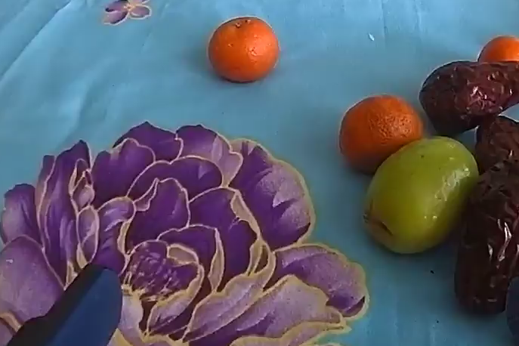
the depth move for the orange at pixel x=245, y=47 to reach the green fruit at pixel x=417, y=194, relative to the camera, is closer
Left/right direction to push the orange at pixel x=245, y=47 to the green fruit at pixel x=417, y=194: right.
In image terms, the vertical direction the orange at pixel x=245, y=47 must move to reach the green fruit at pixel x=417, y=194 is down.
